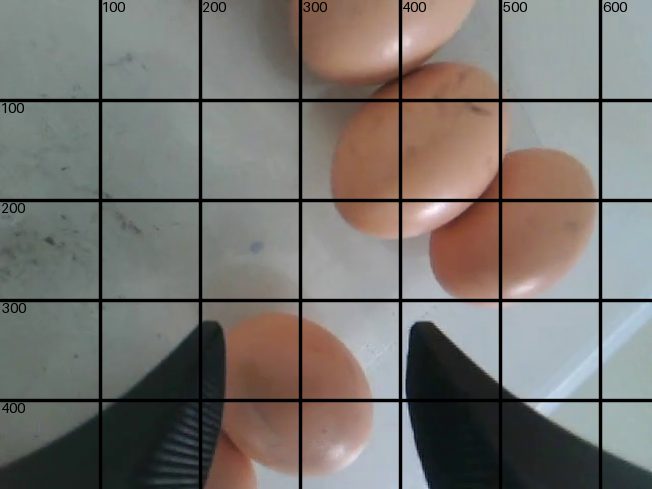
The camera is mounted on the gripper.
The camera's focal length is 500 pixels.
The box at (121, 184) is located 8.1 cm from the end effector's fingertips.
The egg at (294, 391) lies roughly 1.9 cm from the fingertips.
